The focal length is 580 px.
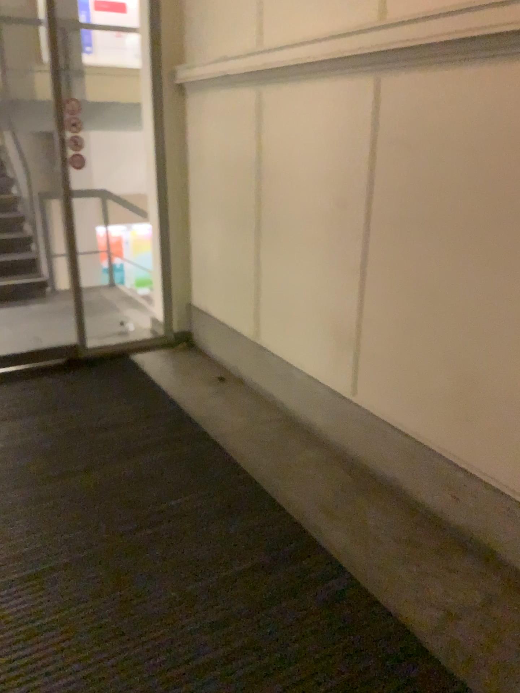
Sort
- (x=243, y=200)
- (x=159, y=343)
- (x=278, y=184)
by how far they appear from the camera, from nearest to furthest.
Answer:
(x=278, y=184)
(x=243, y=200)
(x=159, y=343)

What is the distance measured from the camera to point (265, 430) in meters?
3.03

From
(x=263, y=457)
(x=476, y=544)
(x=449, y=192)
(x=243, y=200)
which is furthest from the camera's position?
(x=243, y=200)

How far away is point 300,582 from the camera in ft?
6.56

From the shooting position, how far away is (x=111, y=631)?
1.80m

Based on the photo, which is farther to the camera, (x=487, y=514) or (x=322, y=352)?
(x=322, y=352)

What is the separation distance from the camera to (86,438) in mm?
2928

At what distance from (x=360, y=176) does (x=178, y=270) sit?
7.03 feet

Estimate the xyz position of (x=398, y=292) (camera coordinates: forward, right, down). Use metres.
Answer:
(2.32, 0.55, -0.19)

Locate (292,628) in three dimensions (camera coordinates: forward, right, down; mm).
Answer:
(1809, 105, 901)

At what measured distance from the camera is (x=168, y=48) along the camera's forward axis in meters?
4.02

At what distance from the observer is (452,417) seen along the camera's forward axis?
216cm

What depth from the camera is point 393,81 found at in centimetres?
216

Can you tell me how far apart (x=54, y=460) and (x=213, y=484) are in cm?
79

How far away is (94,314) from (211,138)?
2056 mm

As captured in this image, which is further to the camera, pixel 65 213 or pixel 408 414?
pixel 65 213

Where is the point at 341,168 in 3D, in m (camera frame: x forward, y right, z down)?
(2.50, 0.35, -0.74)

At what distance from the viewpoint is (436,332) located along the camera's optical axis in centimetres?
217

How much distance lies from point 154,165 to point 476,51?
2774mm

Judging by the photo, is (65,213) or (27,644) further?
(65,213)

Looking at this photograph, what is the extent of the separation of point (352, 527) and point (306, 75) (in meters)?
1.96

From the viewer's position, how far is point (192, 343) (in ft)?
14.0

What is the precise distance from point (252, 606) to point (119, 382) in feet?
6.60
